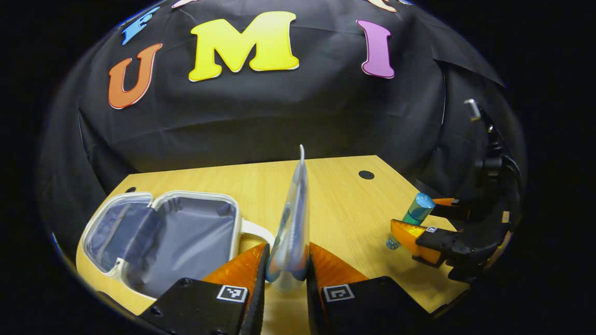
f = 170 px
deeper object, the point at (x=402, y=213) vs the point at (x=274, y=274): point at (x=402, y=213)
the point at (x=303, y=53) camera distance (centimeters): 39.3
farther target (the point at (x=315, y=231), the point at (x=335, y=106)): point at (x=335, y=106)
